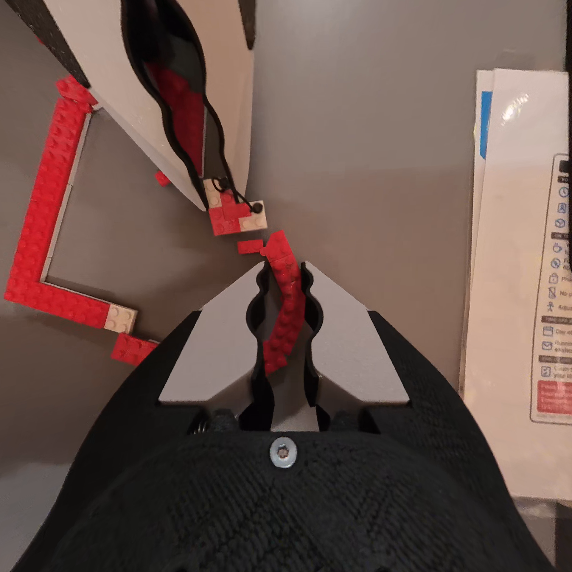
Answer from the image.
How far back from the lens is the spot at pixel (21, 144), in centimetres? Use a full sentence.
The spot at pixel (21, 144) sits 15.4 cm from the camera.
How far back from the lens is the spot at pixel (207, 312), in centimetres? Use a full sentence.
The spot at pixel (207, 312) sits 9.5 cm from the camera.
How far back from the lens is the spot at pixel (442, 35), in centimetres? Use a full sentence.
The spot at pixel (442, 35) sits 15.6 cm from the camera.
